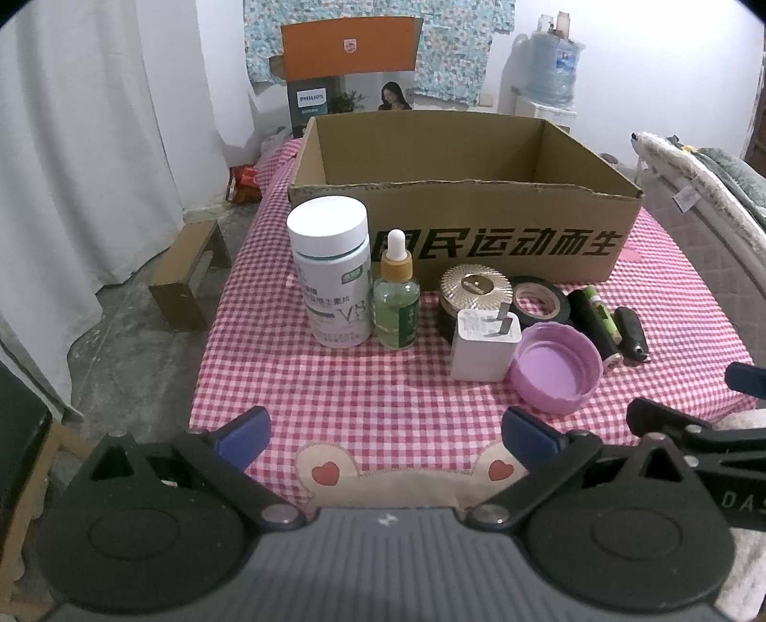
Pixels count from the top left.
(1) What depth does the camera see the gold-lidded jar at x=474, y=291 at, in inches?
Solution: Estimated at 10 in.
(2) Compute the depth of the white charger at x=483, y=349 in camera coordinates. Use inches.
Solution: Maybe 9 in.
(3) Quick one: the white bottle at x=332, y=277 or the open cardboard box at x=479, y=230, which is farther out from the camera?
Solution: The open cardboard box is more distant.
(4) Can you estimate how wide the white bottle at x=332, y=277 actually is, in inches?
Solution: 2 in or so.
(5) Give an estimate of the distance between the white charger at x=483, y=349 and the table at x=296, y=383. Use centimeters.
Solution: roughly 13 cm
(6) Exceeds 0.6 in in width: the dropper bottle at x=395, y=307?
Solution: Yes.
